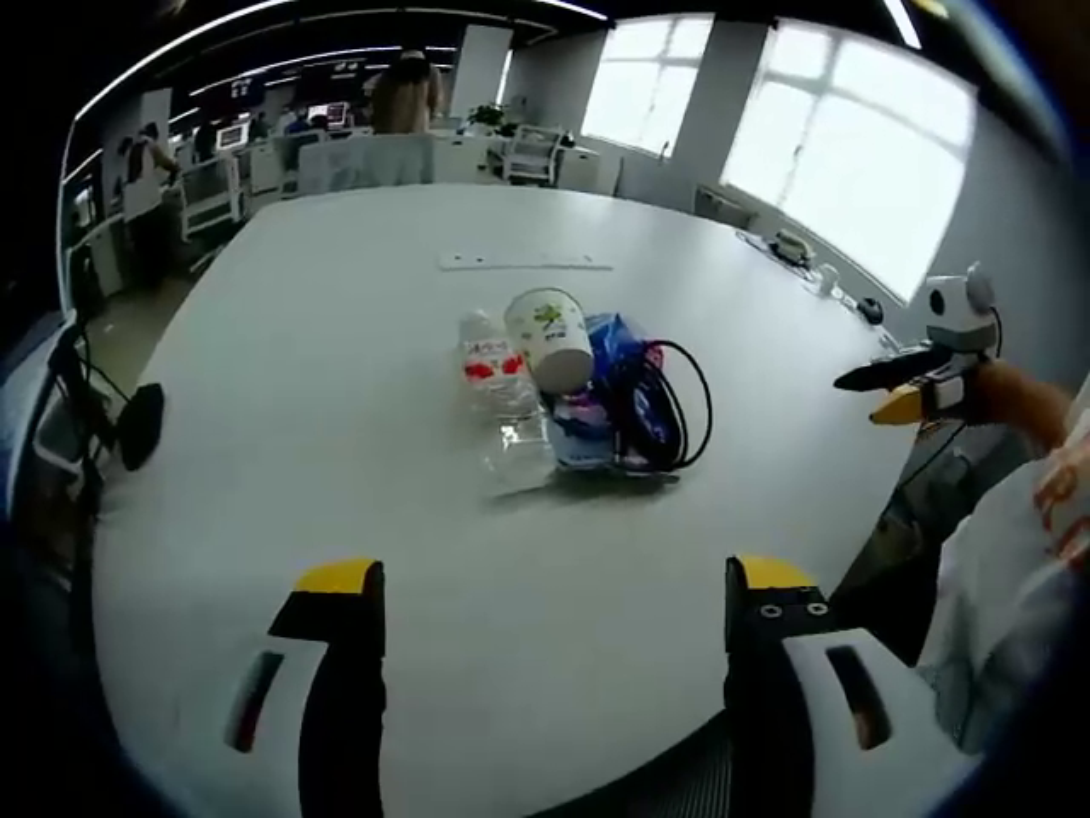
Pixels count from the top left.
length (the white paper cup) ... 100 mm
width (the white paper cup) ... 58 mm
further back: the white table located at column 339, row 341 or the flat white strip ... the flat white strip
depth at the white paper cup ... 279 mm
